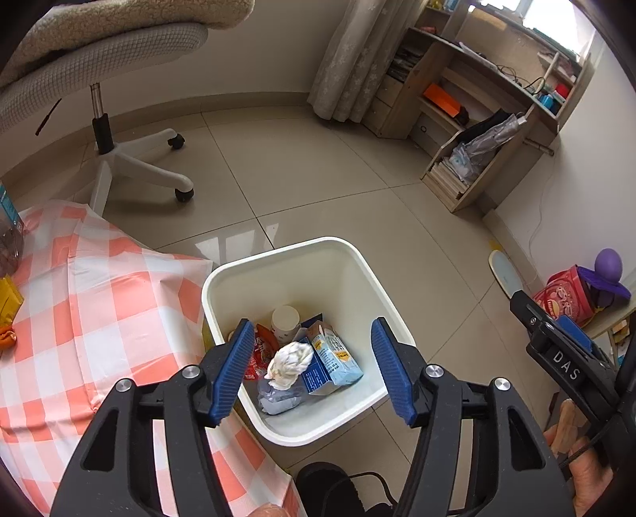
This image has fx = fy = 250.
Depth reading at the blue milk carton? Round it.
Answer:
0.37 m.
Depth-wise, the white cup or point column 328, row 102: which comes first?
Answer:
The white cup.
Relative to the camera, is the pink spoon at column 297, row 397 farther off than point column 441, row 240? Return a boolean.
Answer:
No pink spoon visible.
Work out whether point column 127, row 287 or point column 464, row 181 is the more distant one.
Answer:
Point column 464, row 181.
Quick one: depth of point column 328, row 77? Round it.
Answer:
0.91 m.
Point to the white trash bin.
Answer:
column 349, row 258
